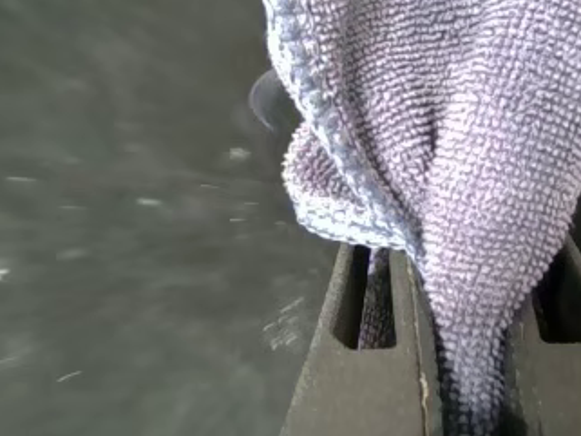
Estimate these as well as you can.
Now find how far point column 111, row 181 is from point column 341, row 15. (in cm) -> About 8.2cm
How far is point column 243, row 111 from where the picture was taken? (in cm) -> About 14.1cm
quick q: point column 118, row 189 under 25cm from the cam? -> Yes
